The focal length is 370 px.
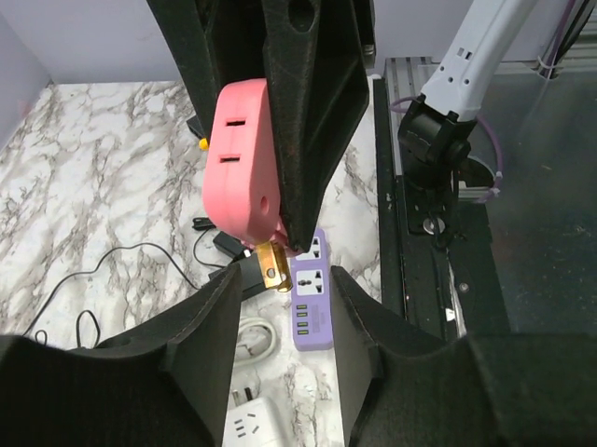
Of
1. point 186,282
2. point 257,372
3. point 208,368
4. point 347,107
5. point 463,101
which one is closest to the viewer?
point 208,368

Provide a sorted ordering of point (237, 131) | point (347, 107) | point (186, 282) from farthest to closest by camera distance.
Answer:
point (186, 282) → point (347, 107) → point (237, 131)

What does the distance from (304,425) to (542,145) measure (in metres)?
0.560

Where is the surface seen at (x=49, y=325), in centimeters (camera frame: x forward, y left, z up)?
(49.7, 34.6, -13.4)

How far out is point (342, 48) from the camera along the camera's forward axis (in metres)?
0.141

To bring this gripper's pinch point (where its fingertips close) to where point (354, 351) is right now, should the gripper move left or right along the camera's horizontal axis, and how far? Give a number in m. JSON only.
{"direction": "right", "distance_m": 0.018}

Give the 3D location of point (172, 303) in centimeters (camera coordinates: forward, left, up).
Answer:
(50.0, 17.8, -10.3)

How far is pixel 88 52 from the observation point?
0.762 meters

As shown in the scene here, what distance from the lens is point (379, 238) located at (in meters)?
0.530

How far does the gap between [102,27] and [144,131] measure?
0.234 m

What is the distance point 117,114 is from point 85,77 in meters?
0.184

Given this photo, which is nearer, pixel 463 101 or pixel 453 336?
pixel 463 101

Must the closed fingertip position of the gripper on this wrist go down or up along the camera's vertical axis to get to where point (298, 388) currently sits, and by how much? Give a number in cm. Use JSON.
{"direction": "down", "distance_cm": 17.1}

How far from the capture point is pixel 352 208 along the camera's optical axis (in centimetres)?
56.2

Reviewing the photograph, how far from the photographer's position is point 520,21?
1.219 ft

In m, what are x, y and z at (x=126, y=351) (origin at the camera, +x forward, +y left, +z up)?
(0.065, 0.031, -0.022)

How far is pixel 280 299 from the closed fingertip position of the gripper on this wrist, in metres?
0.352

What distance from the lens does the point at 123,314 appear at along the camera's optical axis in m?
0.498

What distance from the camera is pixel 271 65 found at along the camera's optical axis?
0.381 feet

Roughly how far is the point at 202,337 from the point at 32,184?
0.725 metres

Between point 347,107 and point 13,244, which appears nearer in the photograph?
point 347,107

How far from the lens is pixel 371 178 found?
0.589m

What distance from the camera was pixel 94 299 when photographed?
513 millimetres

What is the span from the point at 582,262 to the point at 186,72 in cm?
55.5

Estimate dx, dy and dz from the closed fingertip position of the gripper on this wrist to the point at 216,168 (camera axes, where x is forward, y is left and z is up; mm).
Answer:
(-35, 20, 38)

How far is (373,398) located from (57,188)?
2.384 ft

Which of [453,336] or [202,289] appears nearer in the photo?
[202,289]
